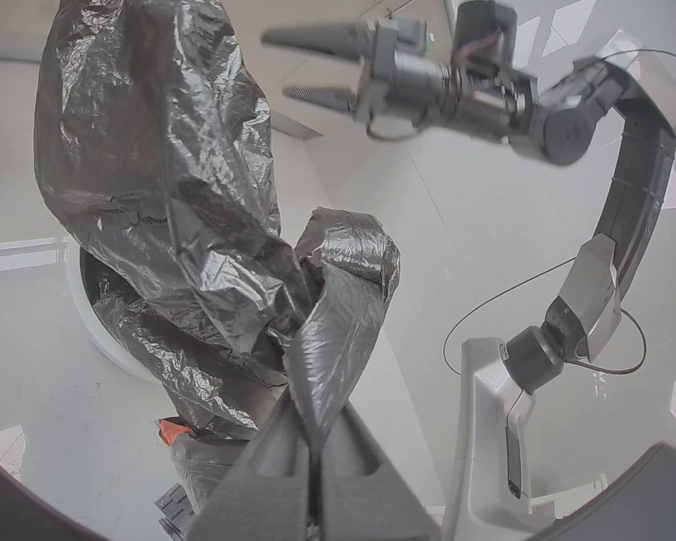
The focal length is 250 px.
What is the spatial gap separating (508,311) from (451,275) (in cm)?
25.3

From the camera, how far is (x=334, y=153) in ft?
3.398

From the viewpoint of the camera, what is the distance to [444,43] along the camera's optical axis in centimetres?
67.4

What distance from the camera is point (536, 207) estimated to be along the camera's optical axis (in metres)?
0.724

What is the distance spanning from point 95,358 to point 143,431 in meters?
0.134

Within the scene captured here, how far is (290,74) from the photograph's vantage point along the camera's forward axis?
619mm

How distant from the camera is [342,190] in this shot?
41.54 inches

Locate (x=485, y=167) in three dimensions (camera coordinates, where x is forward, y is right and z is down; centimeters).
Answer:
(77.6, 52.3, -34.6)

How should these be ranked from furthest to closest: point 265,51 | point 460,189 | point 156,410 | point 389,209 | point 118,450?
point 389,209 > point 460,189 > point 265,51 > point 156,410 > point 118,450

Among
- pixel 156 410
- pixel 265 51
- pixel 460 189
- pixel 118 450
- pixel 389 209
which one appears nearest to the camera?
pixel 118 450

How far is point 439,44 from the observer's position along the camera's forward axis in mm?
673

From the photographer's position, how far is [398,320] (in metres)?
1.052

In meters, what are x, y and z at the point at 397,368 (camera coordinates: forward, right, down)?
(1.063, 0.261, 0.426)

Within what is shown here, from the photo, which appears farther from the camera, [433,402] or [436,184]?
[433,402]

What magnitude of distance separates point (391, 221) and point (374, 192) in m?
0.139

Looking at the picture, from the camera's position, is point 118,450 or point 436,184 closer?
point 118,450

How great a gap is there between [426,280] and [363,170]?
512mm

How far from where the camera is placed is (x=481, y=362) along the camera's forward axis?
327 mm

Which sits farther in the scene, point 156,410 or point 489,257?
point 489,257

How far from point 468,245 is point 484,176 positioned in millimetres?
252

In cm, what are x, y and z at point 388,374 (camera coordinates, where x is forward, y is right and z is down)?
(99.2, 20.9, 42.2)

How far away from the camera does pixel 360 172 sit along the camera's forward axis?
1000 mm

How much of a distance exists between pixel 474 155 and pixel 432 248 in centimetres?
36.8
